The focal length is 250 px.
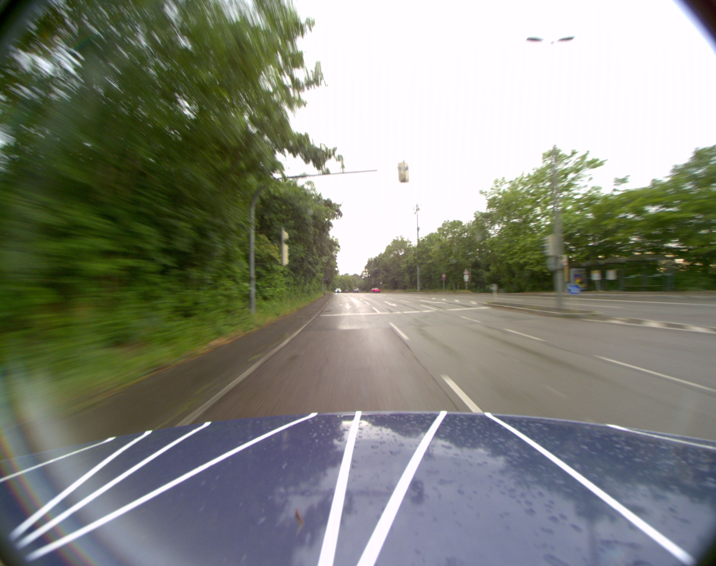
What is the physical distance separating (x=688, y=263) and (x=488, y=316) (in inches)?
787

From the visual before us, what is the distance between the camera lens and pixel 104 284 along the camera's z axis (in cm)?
503

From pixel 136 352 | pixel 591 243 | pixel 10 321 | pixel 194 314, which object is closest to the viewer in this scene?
pixel 10 321

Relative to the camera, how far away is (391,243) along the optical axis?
74863 mm

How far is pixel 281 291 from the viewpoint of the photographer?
1275 centimetres

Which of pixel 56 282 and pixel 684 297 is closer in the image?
pixel 56 282

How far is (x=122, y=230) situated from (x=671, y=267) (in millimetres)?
29656

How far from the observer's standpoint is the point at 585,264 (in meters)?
23.5

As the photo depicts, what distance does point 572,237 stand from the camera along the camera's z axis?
75.4 feet

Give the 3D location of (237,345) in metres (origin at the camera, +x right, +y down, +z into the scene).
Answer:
(-3.23, 1.57, 6.65)

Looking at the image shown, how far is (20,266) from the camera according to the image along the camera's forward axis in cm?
334

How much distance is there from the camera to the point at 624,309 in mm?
10117

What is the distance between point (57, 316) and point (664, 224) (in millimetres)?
29992

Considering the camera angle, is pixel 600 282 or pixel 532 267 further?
pixel 532 267

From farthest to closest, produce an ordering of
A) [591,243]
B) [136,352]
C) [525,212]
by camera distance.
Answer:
[525,212] > [591,243] > [136,352]

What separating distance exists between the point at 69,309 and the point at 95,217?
5.38 ft

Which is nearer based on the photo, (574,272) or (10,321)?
(10,321)

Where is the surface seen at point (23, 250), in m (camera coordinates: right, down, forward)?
(-4.69, -0.50, 3.51)

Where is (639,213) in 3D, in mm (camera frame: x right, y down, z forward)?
(20261, -5234, 18191)

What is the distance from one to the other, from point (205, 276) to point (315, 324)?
4.72 m

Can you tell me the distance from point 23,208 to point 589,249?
3148cm

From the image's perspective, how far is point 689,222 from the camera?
56.3 feet

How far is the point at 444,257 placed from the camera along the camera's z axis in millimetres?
40091
